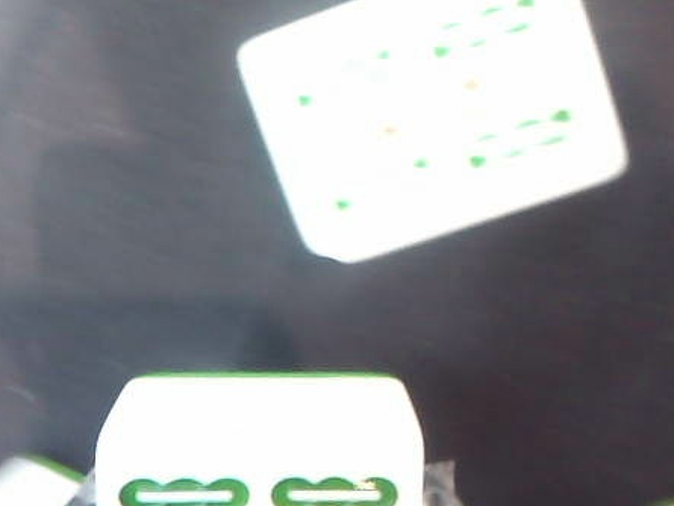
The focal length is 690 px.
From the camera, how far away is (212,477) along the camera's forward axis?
0.086 metres

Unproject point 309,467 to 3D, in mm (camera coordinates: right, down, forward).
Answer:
(-3, 26, 86)

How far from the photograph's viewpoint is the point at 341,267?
123mm

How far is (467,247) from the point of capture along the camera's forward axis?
120 mm

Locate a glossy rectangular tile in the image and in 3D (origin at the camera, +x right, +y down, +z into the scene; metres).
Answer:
(259, 479), at (-0.010, 0.028, 0.086)

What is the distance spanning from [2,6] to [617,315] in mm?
121

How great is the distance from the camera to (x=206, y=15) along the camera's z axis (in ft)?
0.386

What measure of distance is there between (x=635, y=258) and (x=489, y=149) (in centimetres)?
3.9

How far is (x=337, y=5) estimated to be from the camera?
115 mm

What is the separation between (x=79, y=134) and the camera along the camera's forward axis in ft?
0.408

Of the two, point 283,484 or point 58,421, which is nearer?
point 283,484

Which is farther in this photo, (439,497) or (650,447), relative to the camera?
(650,447)

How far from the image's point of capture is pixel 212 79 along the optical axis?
0.392 feet

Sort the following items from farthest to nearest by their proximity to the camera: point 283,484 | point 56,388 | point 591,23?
point 56,388 > point 591,23 > point 283,484

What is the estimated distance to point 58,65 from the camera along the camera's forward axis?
0.122 m

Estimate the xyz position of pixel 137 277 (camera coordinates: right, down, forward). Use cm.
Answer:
(-3.7, 0.5, 12.8)

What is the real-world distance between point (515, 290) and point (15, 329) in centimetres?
9.5

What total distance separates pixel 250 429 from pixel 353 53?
0.052 meters
